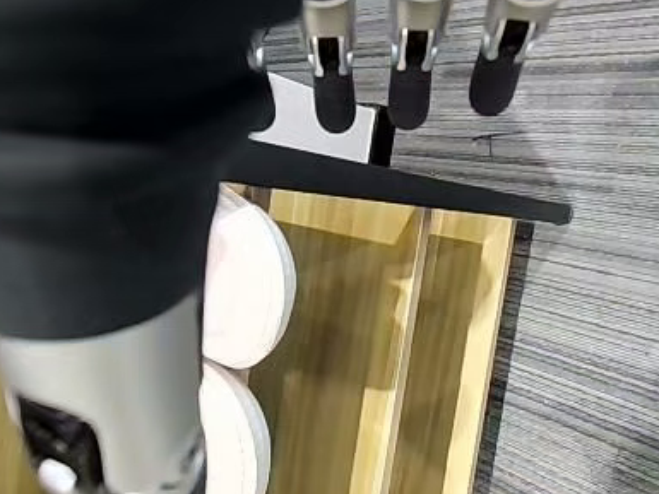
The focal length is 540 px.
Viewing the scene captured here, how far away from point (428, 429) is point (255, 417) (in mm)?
405

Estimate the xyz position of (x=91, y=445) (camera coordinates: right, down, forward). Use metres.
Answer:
(-0.030, 0.025, 0.068)

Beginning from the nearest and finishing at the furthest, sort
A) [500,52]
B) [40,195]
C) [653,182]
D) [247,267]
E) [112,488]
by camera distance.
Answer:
[40,195]
[112,488]
[500,52]
[247,267]
[653,182]

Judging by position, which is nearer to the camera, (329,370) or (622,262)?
(329,370)

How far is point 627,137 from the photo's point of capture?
599mm

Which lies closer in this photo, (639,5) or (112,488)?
(112,488)

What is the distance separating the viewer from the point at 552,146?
64.7 cm

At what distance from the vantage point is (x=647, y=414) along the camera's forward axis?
0.59 meters

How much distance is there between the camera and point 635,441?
1.964 ft

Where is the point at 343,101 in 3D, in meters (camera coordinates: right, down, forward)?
(0.004, -0.045, 0.164)

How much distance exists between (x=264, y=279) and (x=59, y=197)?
225 mm

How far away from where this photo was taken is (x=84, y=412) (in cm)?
6.5

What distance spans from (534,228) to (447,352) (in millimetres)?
188

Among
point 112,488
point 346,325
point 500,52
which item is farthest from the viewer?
point 346,325

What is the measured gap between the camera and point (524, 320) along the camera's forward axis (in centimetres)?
67.0

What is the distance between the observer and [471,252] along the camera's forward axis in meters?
0.61

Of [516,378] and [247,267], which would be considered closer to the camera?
[247,267]

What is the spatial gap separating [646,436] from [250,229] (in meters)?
0.53

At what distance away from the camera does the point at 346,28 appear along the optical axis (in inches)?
5.42

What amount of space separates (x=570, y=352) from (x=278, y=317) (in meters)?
0.49

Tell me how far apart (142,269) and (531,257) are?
661 mm

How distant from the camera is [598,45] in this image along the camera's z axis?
61.4 centimetres

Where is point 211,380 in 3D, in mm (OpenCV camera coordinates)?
(-66, 75, 301)
